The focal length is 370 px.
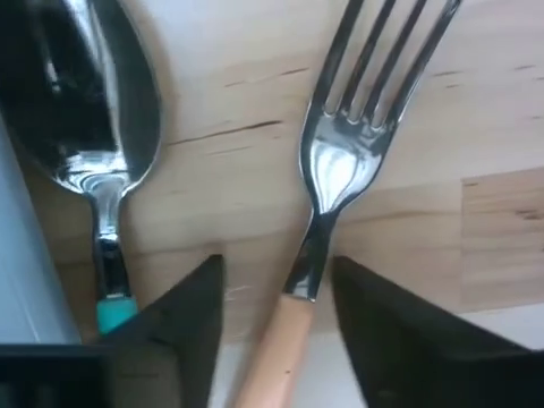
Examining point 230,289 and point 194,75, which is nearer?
point 194,75

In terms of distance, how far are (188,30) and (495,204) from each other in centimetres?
9.8

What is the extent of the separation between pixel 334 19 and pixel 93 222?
0.255ft

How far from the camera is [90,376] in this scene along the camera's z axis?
0.111 ft

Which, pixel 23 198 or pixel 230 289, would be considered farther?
pixel 230 289

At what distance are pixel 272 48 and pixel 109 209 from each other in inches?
2.21

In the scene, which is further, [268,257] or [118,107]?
[268,257]

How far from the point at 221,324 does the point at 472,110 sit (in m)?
0.088

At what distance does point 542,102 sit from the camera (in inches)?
4.09

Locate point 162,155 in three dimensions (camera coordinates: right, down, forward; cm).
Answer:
(-2.7, -1.2, 8.9)

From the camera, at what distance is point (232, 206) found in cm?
10.1

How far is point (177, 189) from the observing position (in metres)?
0.095

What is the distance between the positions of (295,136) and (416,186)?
0.038 m

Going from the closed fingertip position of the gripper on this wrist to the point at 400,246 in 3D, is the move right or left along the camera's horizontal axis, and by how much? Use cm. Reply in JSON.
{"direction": "right", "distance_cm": 3.6}

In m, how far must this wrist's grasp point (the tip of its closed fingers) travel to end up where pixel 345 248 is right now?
0.020

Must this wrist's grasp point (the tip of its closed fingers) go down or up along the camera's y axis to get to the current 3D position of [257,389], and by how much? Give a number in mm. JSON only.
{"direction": "down", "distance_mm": 38}

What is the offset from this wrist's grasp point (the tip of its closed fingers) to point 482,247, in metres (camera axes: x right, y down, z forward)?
(0.061, -0.006, 0.006)

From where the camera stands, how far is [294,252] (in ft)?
0.353

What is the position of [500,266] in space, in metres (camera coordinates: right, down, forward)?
(0.070, 0.020, 0.118)

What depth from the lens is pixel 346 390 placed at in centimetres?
12.7

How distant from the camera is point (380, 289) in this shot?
8.3 centimetres

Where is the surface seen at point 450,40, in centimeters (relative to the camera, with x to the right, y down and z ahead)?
(4.5, -4.1, 9.6)

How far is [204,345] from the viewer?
0.246ft

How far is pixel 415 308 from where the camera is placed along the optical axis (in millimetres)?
73

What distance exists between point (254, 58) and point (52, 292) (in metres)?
0.073
